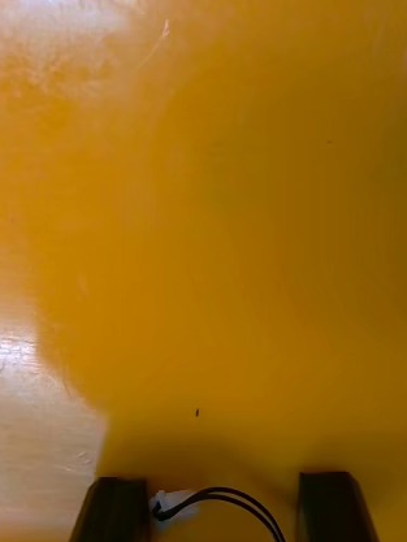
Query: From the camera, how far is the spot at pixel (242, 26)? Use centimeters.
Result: Around 6.6 cm
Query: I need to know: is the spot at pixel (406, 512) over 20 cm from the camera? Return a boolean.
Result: False
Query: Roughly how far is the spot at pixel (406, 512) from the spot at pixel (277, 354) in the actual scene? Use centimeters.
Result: Around 4.6 cm
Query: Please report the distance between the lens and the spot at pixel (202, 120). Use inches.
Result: Around 2.8 in
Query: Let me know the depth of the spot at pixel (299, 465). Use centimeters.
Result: Around 9.6 cm
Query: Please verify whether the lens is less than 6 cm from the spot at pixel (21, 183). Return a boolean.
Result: False
